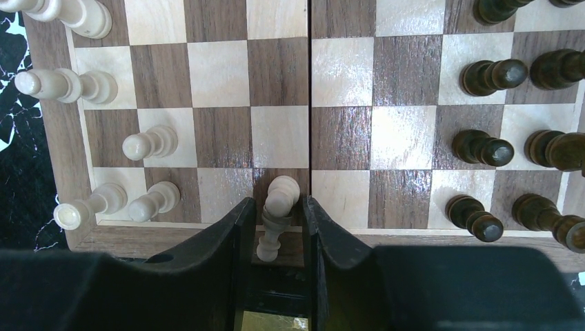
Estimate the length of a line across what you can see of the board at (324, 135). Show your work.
Actual span ≈ 24.2 cm
Opposite edges: (47, 135), (528, 135)
Span in the image = 528 − 47 = 481 px
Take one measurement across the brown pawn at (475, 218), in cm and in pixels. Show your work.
Actual span ≈ 2.8 cm
Opposite edges: (448, 202), (502, 234)
Span in the image = √((502 − 448)² + (234 − 202)²) = 63 px
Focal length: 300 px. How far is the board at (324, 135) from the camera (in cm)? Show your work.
Depth = focal length × actual span ÷ span in the image = 300 × 24.2 ÷ 481 = 15.1 cm
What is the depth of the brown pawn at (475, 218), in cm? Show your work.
Depth = focal length × actual span ÷ span in the image = 300 × 2.8 ÷ 63 = 13.3 cm
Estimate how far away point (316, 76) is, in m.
0.14
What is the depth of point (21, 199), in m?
0.20
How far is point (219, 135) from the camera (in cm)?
15.0
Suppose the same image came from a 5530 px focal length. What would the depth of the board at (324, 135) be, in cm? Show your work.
Depth = focal length × actual span ÷ span in the image = 5530 × 24.2 ÷ 481 = 278.2 cm
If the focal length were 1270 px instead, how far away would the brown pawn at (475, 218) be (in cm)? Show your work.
Depth = focal length × actual span ÷ span in the image = 1270 × 2.8 ÷ 63 = 56.4 cm
